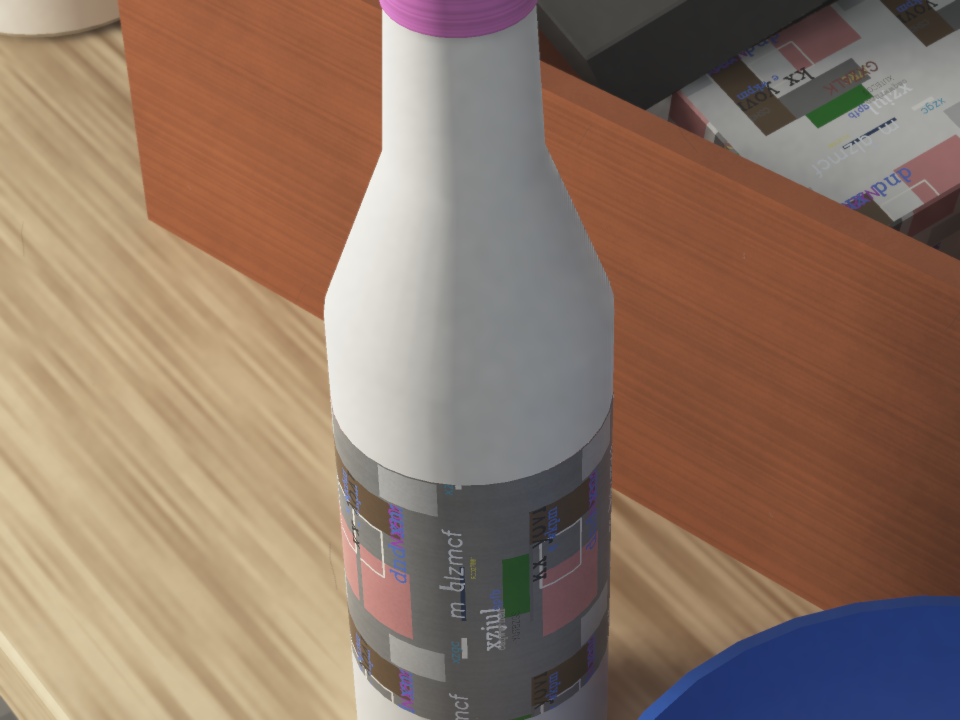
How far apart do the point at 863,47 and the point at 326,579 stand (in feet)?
0.65

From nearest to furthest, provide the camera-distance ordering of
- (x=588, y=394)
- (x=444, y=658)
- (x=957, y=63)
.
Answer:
(x=588, y=394) < (x=444, y=658) < (x=957, y=63)

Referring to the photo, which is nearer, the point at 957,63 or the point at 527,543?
the point at 527,543

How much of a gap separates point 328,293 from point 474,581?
69 millimetres

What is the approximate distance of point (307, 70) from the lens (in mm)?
670

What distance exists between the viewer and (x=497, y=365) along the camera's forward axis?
1.622 ft

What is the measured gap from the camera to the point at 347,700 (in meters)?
0.62

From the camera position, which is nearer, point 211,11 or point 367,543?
point 367,543

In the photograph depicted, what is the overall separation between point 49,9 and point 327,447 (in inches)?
8.77

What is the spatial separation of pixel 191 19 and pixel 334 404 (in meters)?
0.20

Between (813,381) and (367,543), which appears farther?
(813,381)

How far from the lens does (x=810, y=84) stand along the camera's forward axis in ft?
2.15

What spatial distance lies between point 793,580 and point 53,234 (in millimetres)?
259

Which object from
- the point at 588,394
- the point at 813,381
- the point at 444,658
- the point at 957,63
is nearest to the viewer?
the point at 588,394

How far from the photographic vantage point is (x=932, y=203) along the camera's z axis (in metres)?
0.64

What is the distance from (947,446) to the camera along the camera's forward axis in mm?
576

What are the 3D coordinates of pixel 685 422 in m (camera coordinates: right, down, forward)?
(0.052, 0.016, 0.638)

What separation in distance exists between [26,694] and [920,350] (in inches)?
9.51

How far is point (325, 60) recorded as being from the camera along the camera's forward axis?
2.171 feet

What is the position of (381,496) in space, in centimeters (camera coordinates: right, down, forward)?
(-2.1, 2.8, 52.3)

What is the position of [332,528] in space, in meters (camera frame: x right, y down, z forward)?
(-0.039, 0.045, 0.666)

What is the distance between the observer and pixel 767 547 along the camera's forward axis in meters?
0.64

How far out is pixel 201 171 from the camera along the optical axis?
73.2 cm
